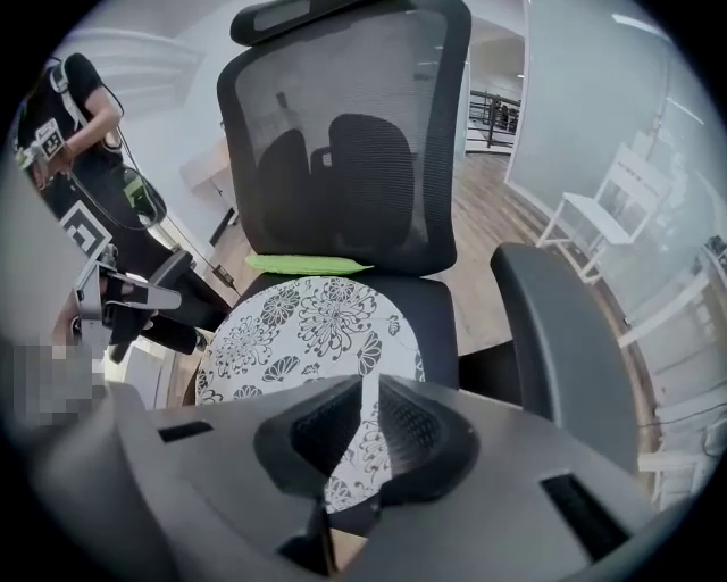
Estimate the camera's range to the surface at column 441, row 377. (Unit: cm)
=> 21.4
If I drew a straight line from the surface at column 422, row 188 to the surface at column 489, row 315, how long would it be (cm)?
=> 72.4
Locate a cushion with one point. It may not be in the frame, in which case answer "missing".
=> column 306, row 331
